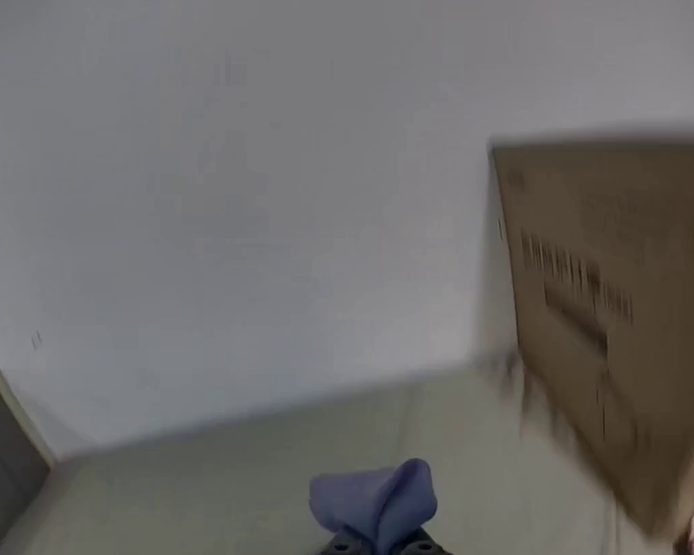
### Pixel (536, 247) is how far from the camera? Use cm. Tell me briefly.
62.8 cm.

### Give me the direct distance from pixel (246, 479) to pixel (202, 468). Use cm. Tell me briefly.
About 14.0 cm apart.

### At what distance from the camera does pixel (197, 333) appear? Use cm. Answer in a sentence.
The depth is 87.2 cm.

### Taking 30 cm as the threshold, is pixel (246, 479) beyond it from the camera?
Yep

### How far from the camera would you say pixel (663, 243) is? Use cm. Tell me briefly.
28.9 cm, roughly.

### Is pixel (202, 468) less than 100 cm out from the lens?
Yep

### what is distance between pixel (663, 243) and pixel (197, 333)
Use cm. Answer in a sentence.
That's roughly 89.5 cm.

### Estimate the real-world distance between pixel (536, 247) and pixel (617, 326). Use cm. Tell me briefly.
Estimated: 25.4 cm.

